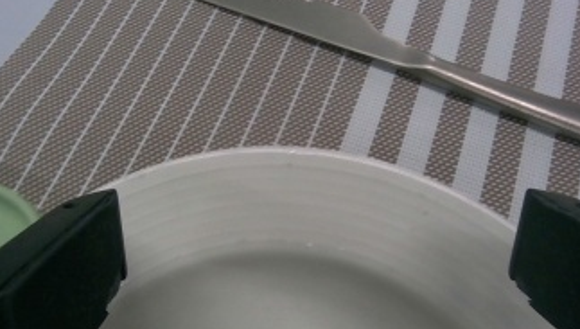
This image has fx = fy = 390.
more distant: the spot at pixel column 221, row 326 or the metal knife @ column 401, row 47 ... The metal knife @ column 401, row 47
the mat @ column 169, row 71 camera distance ... 17 cm
the mat @ column 169, row 71 → the metal knife @ column 401, row 47 length ... 10 cm
the spot at pixel column 505, row 31 depth estimate ... 18 cm
the spot at pixel column 336, row 76 depth ... 17 cm
